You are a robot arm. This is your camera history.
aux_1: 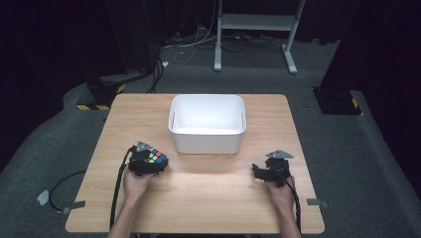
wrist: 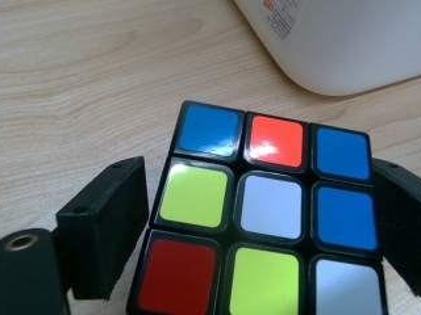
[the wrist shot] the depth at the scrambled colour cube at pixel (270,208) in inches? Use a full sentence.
From where the picture was taken, the scrambled colour cube at pixel (270,208) is about 2.4 inches away.
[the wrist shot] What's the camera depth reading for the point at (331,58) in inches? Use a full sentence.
In camera coordinates, the point at (331,58) has a depth of 5.0 inches.
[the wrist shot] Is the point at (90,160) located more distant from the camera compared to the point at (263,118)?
Yes.
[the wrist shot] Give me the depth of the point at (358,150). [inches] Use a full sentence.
From the look of it, the point at (358,150) is 2.7 inches from the camera.
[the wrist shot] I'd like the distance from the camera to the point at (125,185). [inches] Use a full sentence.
The camera is separated from the point at (125,185) by 3.1 inches.
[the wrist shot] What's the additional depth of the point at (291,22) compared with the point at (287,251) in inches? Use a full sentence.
From the viewpoint, the point at (291,22) is farther than the point at (287,251) by approximately 2.8 inches.
